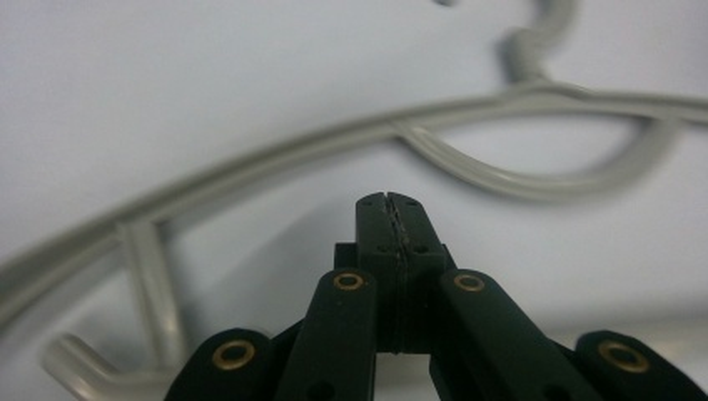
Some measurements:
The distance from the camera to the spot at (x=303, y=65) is 17.0 cm.
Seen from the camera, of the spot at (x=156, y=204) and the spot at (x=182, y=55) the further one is the spot at (x=182, y=55).
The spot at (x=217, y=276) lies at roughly 13.6 cm from the camera.
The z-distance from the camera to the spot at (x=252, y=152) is 15.2 cm.
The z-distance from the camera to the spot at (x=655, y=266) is 14.4 cm.
